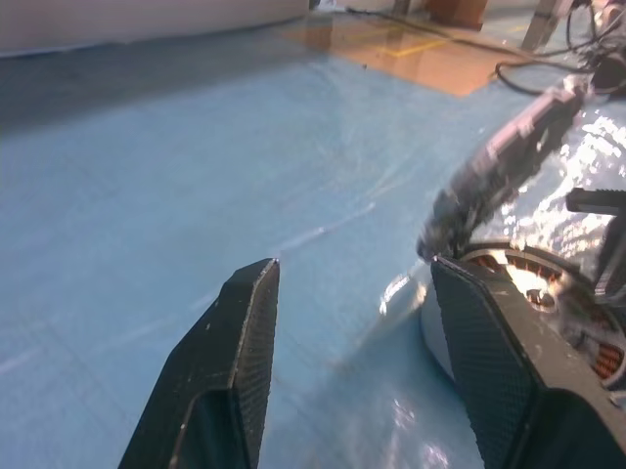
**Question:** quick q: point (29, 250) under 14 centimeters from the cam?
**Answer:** No.

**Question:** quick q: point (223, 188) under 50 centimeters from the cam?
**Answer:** Yes.

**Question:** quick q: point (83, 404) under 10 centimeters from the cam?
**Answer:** No.

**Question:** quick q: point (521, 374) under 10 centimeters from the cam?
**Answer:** Yes.

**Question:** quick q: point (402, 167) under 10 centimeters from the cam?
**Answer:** No.

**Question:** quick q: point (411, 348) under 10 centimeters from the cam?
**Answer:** No.

